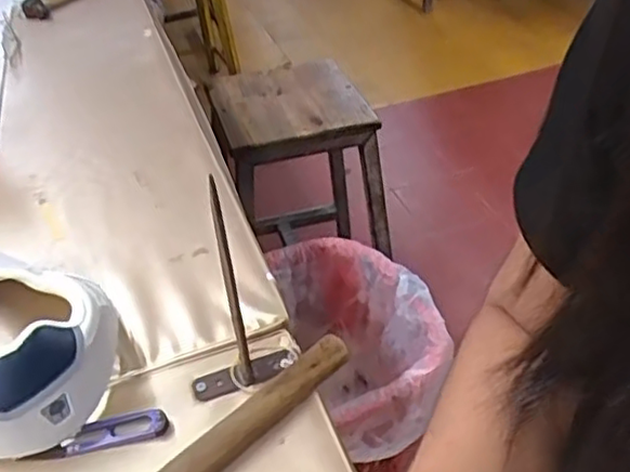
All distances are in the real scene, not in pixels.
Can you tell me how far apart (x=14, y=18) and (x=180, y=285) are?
2.206ft

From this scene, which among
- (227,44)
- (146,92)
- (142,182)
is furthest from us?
(227,44)

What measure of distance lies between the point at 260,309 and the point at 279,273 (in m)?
0.592

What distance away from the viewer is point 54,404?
45.4 cm

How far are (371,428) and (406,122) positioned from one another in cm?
119.7

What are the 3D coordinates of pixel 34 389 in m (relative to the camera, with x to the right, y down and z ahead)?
(-0.178, 0.097, 0.436)

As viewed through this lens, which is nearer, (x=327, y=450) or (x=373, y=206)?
(x=327, y=450)

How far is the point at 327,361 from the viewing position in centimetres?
49.9

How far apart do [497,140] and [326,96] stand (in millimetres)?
920

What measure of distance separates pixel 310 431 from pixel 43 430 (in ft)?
0.584

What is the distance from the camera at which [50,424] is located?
459mm

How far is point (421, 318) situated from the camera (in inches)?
40.42

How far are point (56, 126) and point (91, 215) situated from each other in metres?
0.201

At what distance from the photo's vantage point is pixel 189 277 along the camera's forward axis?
0.592 metres

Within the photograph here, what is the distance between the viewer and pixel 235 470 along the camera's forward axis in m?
0.457

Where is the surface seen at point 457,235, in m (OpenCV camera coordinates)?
(0.360, -0.002, 1.781)

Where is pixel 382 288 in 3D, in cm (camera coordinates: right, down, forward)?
(10.9, 8.5, 113.9)

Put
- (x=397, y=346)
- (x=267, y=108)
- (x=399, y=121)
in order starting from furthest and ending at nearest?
(x=399, y=121) > (x=267, y=108) > (x=397, y=346)

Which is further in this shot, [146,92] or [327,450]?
[146,92]

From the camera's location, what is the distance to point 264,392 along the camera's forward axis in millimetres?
477

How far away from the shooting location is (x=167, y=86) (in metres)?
0.867

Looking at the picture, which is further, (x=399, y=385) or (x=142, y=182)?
(x=399, y=385)

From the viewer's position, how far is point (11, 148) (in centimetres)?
74.9
